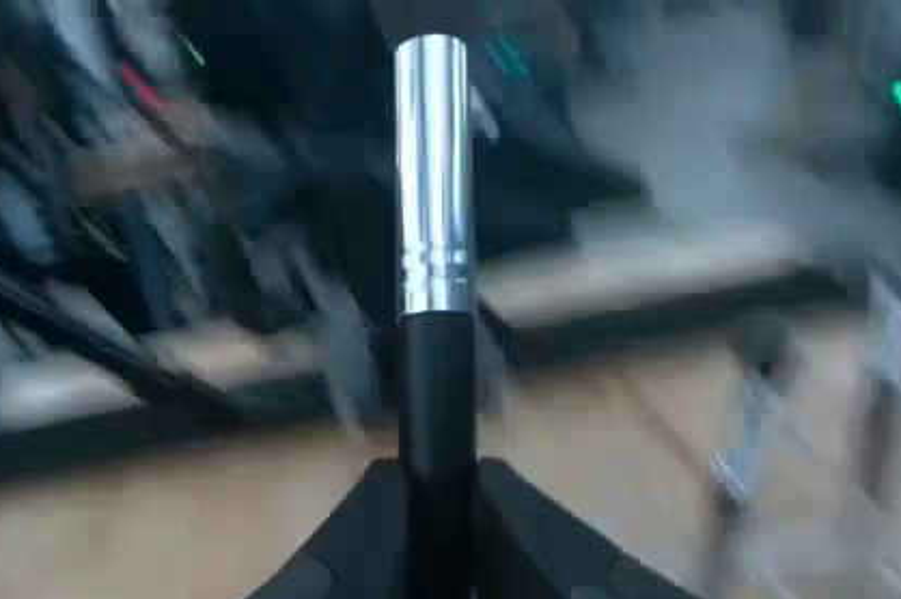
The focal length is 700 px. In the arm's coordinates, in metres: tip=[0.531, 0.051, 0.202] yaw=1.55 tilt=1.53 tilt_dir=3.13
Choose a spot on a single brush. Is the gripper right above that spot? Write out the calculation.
Single brush: at (430, 259)
Where the gripper would land: (431, 508)
Offset right in the image ≈ 0.005 m
Offset up in the image ≈ 0.006 m
Image right, in the arm's axes = (cos(yaw), sin(yaw)) = (cos(1.55), sin(1.55)) = (0.021, 1.000)
Image up, in the arm's axes = (-sin(yaw), cos(yaw)) = (-1.000, 0.021)
Move = offset right * image right + offset up * image up = 0.005 * (0.021, 1.000) + 0.006 * (-1.000, 0.021) = (-0.006, 0.005) m
Target = tip + move = (0.531, 0.051) + (-0.006, 0.005) = (0.525, 0.056) m
Distance to move = sqrt((-0.006)^2 + 0.005^2) = 0.008 m
Lined up (within 0.02 m)? 0.008 < 0.02, so yes
